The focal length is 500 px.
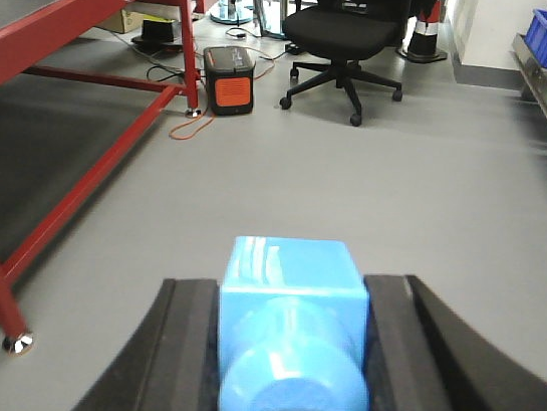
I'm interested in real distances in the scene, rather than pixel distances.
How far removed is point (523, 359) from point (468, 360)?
1.531m

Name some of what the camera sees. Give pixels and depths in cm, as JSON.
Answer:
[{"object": "blue brick", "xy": [288, 267], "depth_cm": 10.4}]

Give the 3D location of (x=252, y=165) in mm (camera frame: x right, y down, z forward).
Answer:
(-90, -169, 2093)

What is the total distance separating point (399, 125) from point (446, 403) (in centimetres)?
241.1

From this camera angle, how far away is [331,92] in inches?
103.50

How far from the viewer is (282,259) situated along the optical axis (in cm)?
10.7

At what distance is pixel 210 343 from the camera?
9.4 centimetres

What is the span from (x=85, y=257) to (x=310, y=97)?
1424mm

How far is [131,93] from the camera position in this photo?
8.421 ft

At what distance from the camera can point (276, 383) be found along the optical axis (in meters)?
0.084

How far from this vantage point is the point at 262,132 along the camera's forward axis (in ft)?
7.559

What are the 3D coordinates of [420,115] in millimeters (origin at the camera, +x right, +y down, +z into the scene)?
(732, -453, 2468)

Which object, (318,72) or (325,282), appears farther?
(318,72)

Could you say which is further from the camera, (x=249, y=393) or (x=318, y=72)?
(x=318, y=72)

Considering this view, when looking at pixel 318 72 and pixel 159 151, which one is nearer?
pixel 159 151

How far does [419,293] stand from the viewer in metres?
0.103

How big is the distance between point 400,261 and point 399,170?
1.762ft

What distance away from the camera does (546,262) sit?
168.8cm
